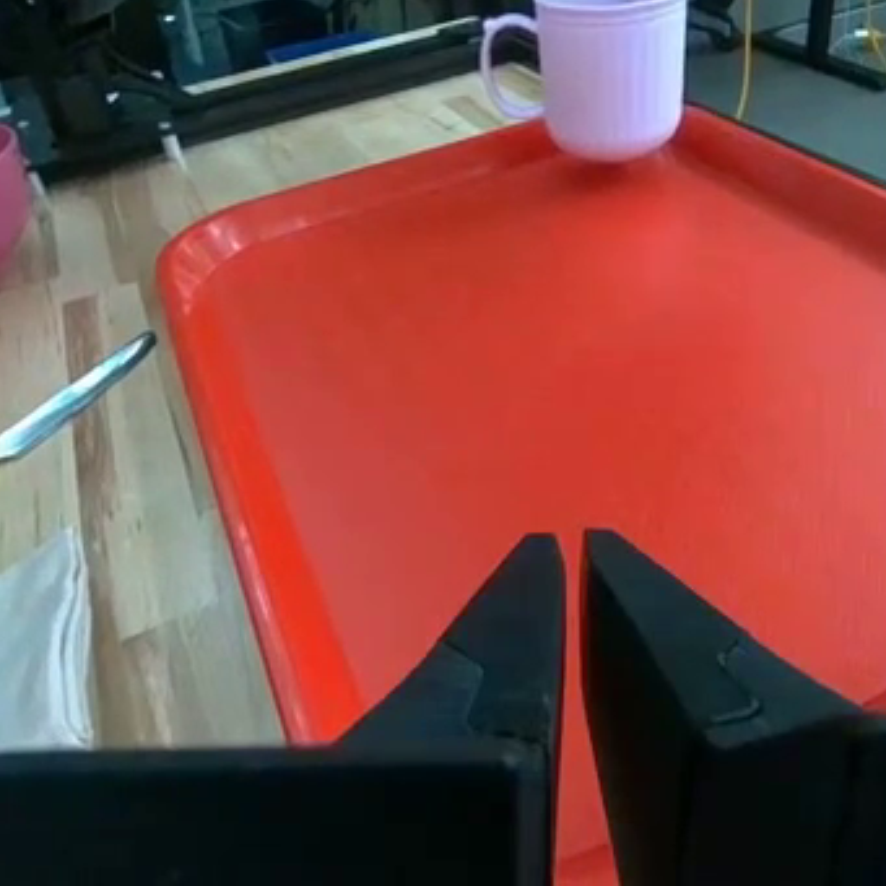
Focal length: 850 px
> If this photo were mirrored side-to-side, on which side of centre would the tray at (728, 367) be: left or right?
Left
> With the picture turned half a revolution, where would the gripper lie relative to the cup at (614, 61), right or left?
Right
